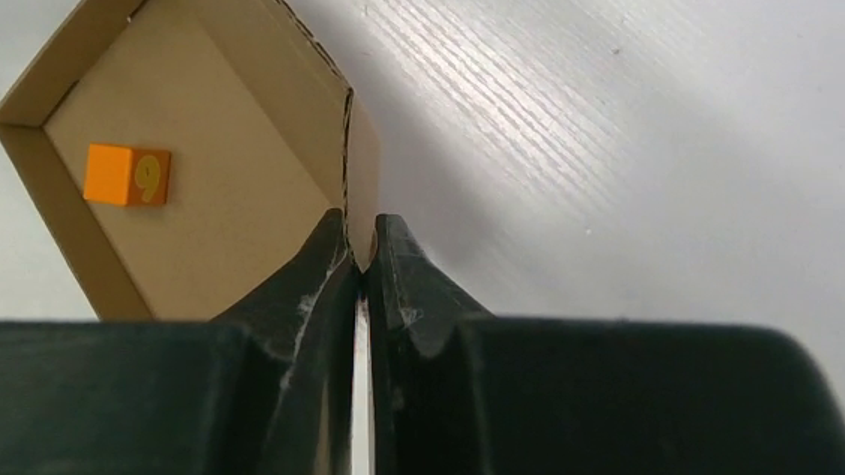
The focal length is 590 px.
If the camera rolled a full turn around its lens axis, which side of the image would the orange cube at pixel (x=123, y=177) be on, right or left?
left
After spinning the image half a turn, is the cardboard at pixel (x=183, y=57) on the left-hand side?
no
